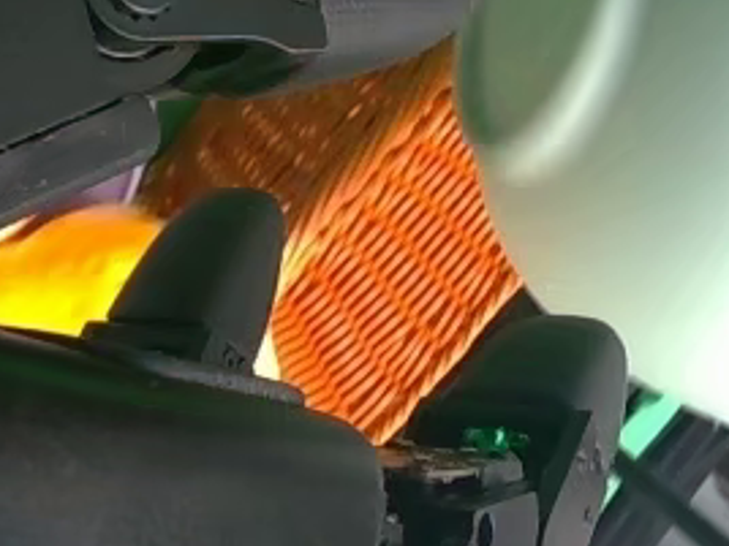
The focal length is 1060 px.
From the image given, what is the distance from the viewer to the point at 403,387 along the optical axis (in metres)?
0.48

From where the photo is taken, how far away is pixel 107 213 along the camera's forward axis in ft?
1.09

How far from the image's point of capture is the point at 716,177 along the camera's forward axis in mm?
205

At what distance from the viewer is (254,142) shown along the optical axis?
358mm

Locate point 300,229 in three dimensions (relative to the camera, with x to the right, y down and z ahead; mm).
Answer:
(-19, -14, 324)

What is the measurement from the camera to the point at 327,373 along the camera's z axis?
1.597 ft

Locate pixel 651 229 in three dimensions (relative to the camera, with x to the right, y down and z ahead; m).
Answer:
(0.060, -0.009, 0.221)

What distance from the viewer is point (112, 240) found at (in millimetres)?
323

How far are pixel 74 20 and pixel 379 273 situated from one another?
41.5 centimetres

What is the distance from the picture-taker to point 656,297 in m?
0.23

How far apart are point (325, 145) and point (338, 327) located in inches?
6.65

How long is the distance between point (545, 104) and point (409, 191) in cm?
27.2

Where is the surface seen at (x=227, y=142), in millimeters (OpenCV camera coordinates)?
(-48, -46, 367)

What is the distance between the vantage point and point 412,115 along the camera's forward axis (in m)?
0.33

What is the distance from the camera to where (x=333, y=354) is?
0.49 metres
